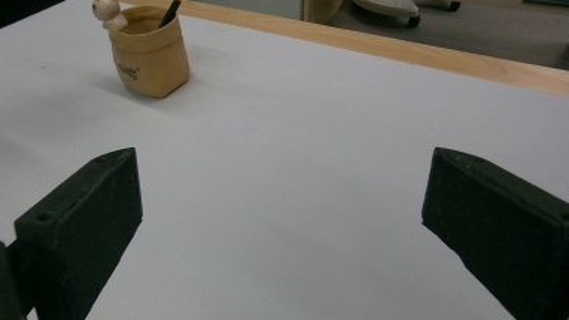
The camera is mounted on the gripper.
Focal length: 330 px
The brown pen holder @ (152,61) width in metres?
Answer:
0.074
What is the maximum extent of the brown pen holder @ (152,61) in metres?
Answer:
0.103
